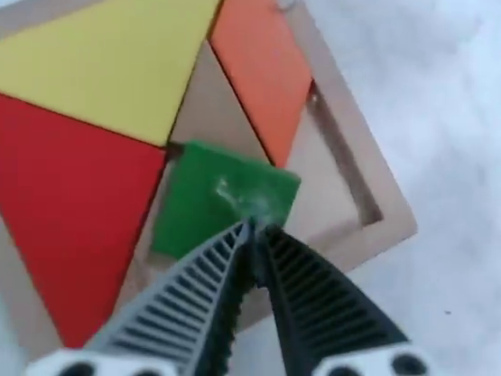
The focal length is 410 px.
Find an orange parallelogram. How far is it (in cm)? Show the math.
Location: (261, 61)
Edge pixels: (226, 77), (294, 42)
Size in pixels = sqrt((294 - 226)**2 + (77 - 42)**2) = 76 px
True size ~ 2.5 cm
Depth = focal length * true size / size in pixels = 410 * 2.5 / 76 = 13.5 cm
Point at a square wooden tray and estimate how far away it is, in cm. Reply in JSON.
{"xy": [350, 169], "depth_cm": 13.5}
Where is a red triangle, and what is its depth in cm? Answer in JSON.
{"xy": [66, 204], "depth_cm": 11.7}
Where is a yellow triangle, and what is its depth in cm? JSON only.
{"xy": [116, 54], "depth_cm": 12.3}
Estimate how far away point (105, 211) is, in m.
0.118
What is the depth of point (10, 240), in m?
0.115
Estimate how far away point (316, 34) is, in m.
0.134
